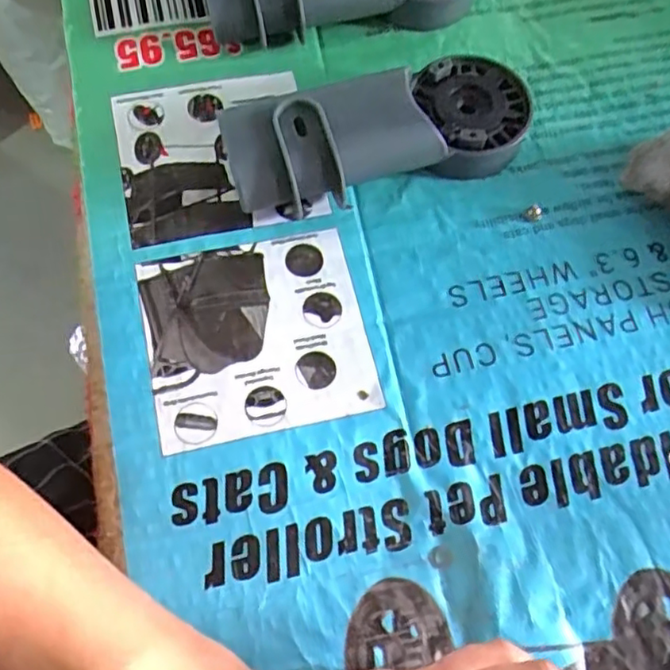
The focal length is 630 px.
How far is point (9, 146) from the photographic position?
1.219 meters

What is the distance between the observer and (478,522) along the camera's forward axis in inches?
11.04

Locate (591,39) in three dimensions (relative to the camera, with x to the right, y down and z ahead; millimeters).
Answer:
(156, -180, 385)

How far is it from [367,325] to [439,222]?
0.070 metres

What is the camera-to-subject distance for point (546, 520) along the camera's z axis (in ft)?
0.930

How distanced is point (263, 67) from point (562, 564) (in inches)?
12.21

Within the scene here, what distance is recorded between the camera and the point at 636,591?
10.73 inches

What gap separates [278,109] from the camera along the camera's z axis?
0.311 metres

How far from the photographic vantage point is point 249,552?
27.2cm

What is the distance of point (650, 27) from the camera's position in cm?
38.7

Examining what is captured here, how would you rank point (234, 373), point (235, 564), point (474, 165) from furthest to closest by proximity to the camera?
point (474, 165) > point (234, 373) > point (235, 564)

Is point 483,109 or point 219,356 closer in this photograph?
point 219,356

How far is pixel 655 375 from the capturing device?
306mm

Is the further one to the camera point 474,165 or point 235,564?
point 474,165

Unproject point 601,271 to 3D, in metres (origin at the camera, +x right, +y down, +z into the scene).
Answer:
(0.138, -0.033, 0.327)

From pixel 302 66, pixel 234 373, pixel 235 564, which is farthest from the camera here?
pixel 302 66

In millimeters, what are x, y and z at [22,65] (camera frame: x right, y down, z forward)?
(-530, -457, 1072)

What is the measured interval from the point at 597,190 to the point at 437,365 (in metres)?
0.137

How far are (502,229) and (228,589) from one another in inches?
8.72

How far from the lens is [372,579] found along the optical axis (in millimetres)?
273

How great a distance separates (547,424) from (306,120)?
0.611ft

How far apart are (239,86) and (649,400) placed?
27.5cm
